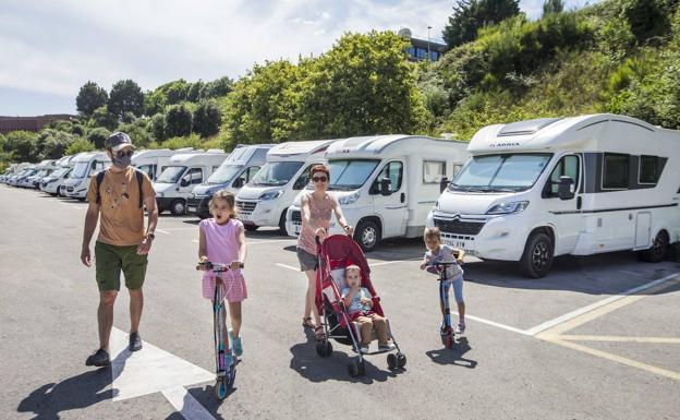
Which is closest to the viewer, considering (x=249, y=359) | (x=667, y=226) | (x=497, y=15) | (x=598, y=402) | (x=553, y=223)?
(x=598, y=402)

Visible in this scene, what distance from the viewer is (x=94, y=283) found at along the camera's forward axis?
8.95m

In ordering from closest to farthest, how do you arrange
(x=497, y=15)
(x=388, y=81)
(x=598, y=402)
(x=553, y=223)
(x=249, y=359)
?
(x=598, y=402) < (x=249, y=359) < (x=553, y=223) < (x=388, y=81) < (x=497, y=15)

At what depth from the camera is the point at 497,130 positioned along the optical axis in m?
11.0

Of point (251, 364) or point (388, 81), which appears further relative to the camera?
point (388, 81)

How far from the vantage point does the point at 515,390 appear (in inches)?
188

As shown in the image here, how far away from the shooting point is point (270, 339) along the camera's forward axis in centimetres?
607

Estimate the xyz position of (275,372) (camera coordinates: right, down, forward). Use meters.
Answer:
(-0.58, 1.46, 5.09)

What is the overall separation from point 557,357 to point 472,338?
36.6 inches

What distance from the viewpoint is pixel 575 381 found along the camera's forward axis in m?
4.99

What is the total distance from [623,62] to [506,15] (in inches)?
1035

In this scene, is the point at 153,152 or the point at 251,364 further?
the point at 153,152

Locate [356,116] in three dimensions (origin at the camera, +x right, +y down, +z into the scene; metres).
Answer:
(0.73, -4.03, 24.33)

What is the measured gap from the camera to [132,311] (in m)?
5.61

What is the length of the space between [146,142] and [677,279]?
6972 cm

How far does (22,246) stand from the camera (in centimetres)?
1319

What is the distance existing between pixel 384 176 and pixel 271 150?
17.6 feet

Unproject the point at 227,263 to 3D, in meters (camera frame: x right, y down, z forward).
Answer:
(-0.97, 0.46, 4.86)

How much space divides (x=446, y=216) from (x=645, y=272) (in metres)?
4.20

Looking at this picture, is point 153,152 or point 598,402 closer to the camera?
point 598,402

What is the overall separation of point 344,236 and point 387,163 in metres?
7.65

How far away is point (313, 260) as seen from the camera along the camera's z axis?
241 inches

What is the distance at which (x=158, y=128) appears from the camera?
73938 millimetres
